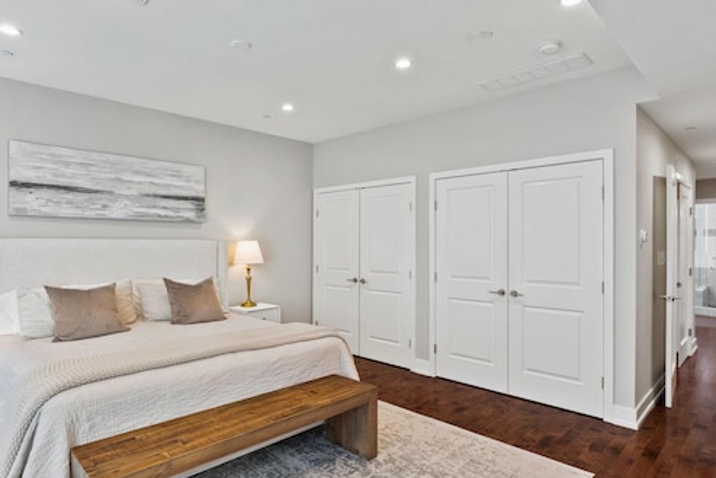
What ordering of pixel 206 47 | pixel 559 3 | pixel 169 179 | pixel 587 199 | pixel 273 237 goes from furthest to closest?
pixel 273 237, pixel 169 179, pixel 587 199, pixel 206 47, pixel 559 3

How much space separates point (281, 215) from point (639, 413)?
155 inches

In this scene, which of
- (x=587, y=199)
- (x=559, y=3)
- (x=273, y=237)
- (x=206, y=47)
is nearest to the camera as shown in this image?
(x=559, y=3)

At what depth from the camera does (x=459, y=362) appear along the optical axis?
4.19 metres

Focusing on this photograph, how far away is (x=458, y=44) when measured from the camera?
2.87 meters

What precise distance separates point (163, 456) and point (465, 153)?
3.46 m

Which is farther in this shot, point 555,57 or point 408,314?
point 408,314

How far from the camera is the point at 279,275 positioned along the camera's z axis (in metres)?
5.29

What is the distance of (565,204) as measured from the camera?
11.7 ft

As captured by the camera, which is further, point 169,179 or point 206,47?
point 169,179

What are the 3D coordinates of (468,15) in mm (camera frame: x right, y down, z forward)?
(616, -1256, 2514)

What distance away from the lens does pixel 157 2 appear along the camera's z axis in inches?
91.5

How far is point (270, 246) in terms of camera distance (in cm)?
519

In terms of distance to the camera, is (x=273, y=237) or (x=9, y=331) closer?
(x=9, y=331)

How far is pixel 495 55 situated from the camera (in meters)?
3.05

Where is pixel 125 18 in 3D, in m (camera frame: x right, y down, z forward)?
(-1.34, -1.27, 2.49)

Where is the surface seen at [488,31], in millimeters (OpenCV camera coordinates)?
(782, -1249, 2696)

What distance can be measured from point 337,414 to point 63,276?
8.55 feet

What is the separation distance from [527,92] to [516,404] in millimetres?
2601

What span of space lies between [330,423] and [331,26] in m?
2.49

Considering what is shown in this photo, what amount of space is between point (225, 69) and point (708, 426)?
4.40 metres

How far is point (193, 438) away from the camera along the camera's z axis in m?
1.98

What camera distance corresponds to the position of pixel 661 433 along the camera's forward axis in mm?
3145
